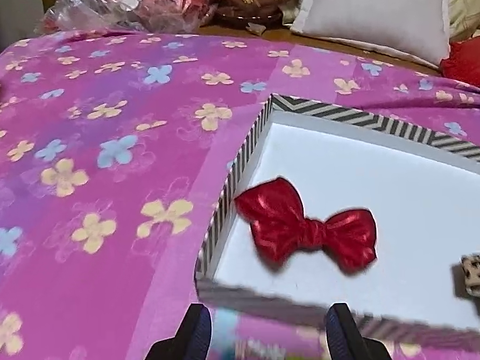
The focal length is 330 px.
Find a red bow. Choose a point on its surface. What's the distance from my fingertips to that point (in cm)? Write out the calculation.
Where the fingertips would meet: at (269, 313), depth ≈ 13.1 cm
Red bow: at (274, 212), depth ≈ 22.8 cm
Ahead = object depth − fingertip depth = 22.8 − 13.1 = 9.7 cm
Right of the fingertips ≈ 0.3 cm
Down from the fingertips ≈ -4.5 cm
Straight-line distance = √(ahead² + right² + down²) = √(9.7² + 0.3² + (-4.5)²) = 10.7 cm
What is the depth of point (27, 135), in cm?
31.9
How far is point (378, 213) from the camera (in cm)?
27.4
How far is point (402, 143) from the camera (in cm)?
32.9
